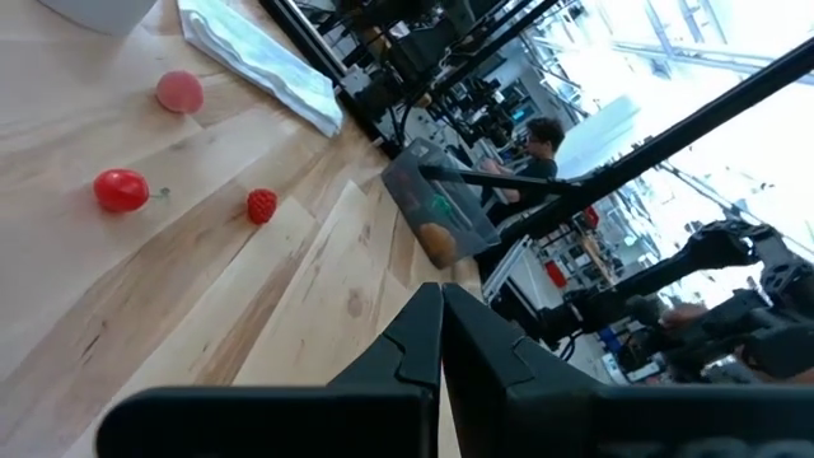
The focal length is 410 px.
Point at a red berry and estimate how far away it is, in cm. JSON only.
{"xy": [261, 202], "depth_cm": 32.6}
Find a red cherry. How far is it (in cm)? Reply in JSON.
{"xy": [120, 183], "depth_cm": 22.3}
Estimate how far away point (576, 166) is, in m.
4.432
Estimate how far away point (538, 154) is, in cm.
250.7
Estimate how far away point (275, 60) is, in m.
0.518
